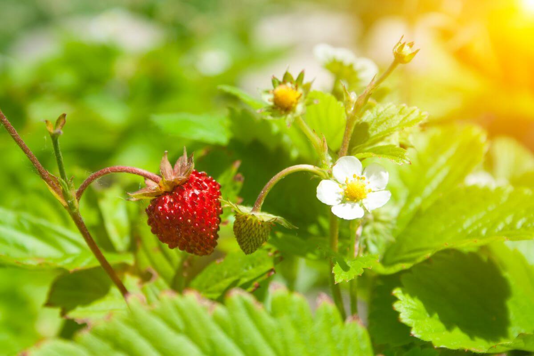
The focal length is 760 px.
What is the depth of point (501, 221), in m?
0.16
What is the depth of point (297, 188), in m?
0.17
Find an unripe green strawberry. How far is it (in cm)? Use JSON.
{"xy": [253, 226], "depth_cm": 14.5}
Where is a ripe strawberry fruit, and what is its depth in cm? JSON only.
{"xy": [184, 207], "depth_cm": 14.7}
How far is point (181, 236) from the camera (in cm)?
15.0
